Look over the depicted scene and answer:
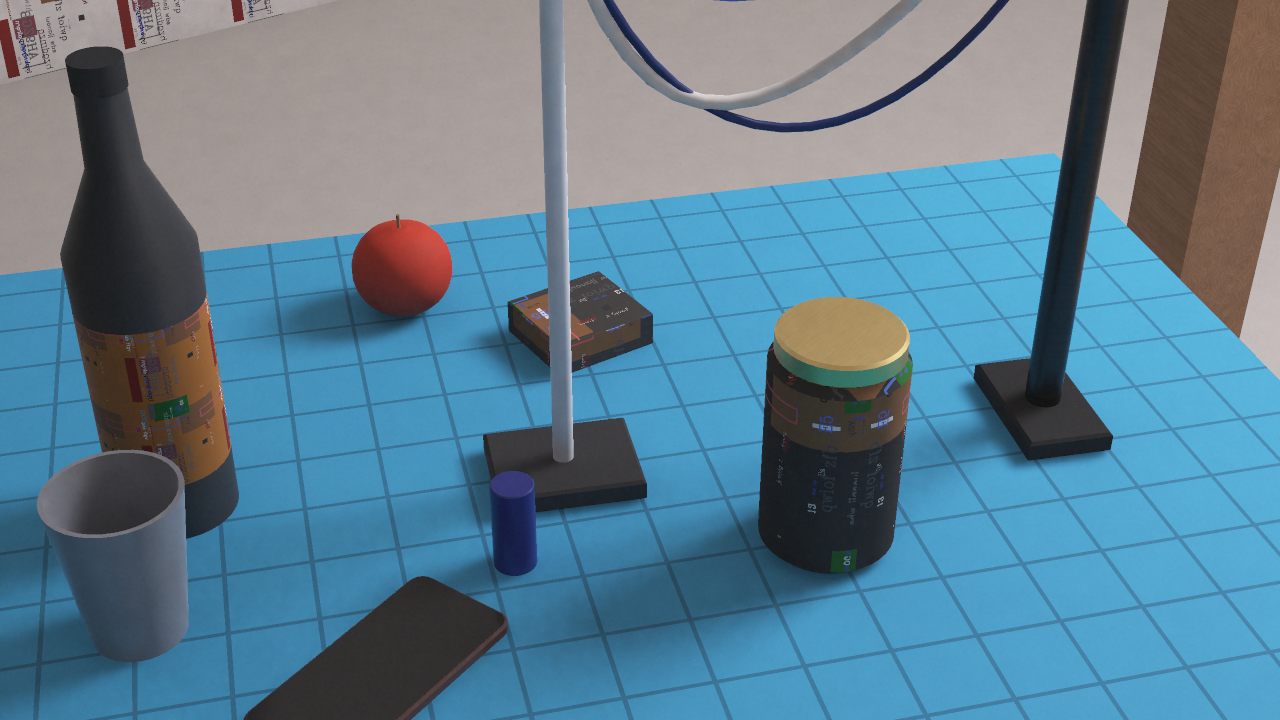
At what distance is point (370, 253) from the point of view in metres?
1.218

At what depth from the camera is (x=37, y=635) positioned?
0.971m

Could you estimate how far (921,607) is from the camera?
0.993 m

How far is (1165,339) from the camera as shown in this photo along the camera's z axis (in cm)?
123.3

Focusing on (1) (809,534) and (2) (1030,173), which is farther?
(2) (1030,173)

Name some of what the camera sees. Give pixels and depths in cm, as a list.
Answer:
- bottle (142, 301): 94.8 cm
- box (593, 321): 120.1 cm

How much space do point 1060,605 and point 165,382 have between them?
535 mm

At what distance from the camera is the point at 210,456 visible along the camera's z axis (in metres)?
1.026

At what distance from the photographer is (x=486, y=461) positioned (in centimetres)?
110.9

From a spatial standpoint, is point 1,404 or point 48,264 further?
point 48,264

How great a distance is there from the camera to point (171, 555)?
92.5 centimetres

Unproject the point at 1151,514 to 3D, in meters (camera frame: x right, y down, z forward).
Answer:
(0.320, 0.097, 1.065)

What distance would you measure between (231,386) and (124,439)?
0.183 m

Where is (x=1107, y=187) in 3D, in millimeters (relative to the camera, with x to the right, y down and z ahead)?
(943, -348, 3433)

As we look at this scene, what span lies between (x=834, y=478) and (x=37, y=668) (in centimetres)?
45.9

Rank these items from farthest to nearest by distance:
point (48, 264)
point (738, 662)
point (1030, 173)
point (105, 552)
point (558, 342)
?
point (48, 264) → point (1030, 173) → point (558, 342) → point (738, 662) → point (105, 552)

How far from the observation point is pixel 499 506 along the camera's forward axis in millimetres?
987

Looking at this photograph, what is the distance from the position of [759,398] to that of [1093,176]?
0.271 metres
